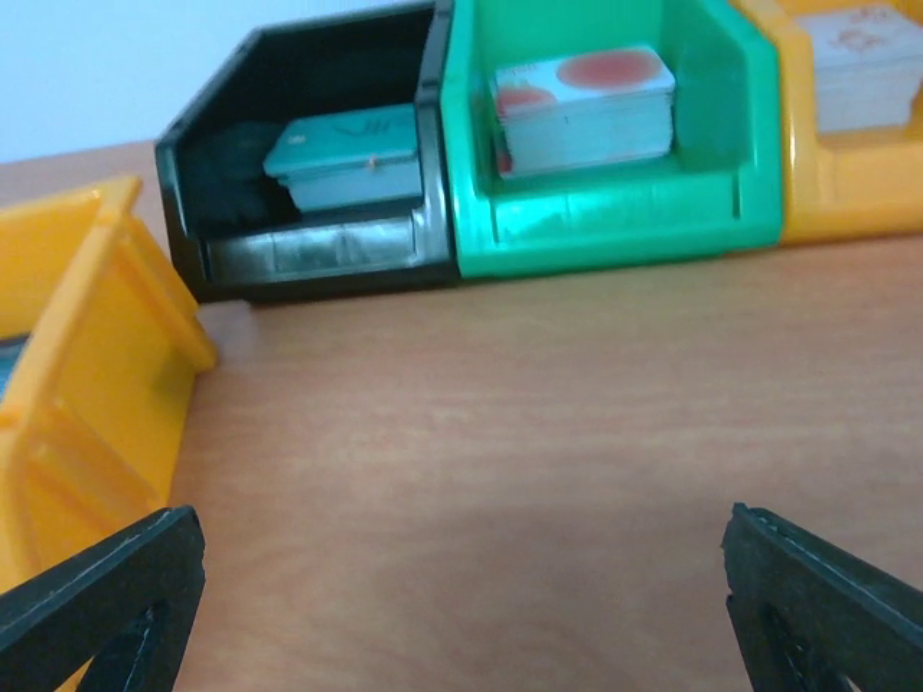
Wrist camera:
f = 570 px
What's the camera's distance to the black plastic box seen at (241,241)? 233 millimetres.
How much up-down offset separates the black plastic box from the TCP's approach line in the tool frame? Up: 8 millimetres.
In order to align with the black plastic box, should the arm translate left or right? Left.
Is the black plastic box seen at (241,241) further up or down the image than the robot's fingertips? Up.
